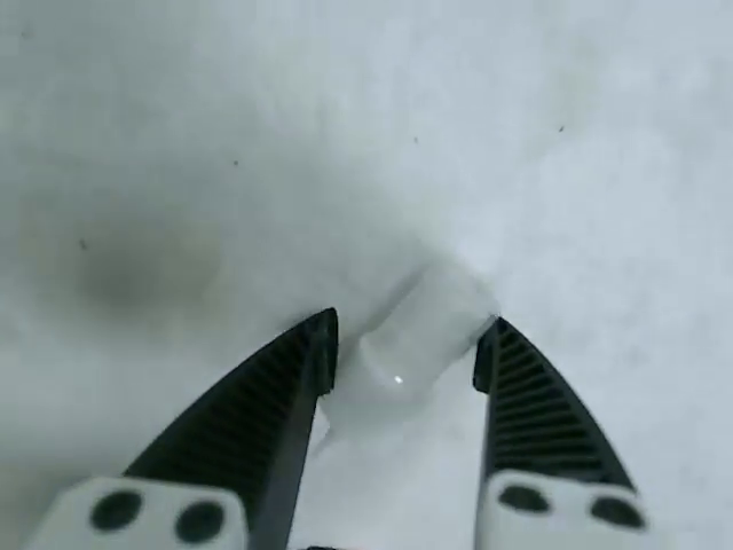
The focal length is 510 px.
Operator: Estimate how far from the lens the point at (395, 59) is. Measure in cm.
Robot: 11.5
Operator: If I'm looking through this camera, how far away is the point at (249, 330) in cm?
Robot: 14.3
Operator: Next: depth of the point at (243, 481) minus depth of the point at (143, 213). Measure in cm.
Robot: -4.5
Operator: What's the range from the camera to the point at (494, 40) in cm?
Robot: 11.4
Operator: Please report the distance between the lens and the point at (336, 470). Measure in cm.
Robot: 16.6
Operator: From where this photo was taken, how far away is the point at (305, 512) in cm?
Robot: 17.3
